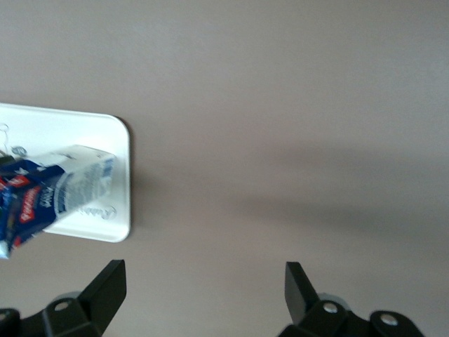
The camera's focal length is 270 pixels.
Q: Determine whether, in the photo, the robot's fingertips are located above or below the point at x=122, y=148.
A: The robot's fingertips appear below the point at x=122, y=148 in the photo.
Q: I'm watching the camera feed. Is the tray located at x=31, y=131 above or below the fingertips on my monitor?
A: In the picture, the tray located at x=31, y=131 is above the fingertips.
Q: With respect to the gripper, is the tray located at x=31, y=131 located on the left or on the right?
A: That's left.
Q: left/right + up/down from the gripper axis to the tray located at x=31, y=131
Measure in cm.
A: It's 30.9 cm to the left and 8.9 cm up.
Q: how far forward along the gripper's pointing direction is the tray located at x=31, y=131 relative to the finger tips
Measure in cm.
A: 29.8 cm in the pointing direction.
